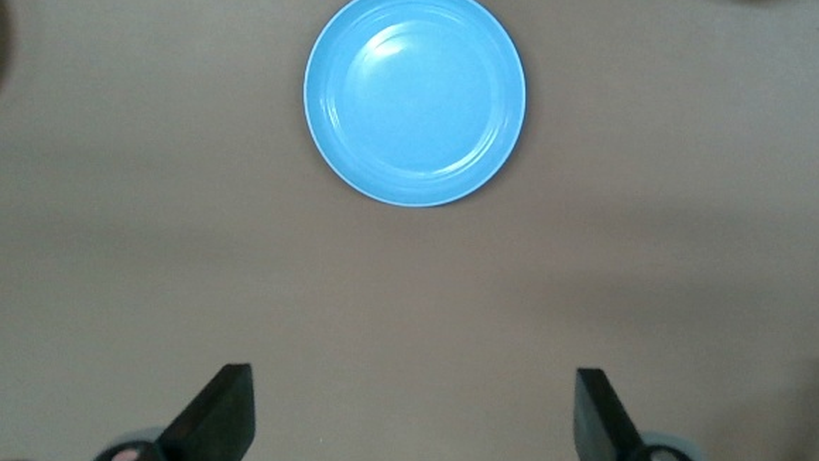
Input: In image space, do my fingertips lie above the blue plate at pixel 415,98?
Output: No
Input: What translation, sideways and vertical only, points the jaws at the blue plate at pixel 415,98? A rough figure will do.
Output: Left 23 mm, up 96 mm
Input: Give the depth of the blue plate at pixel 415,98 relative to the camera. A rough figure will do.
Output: 510 mm
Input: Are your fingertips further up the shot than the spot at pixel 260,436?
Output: Yes
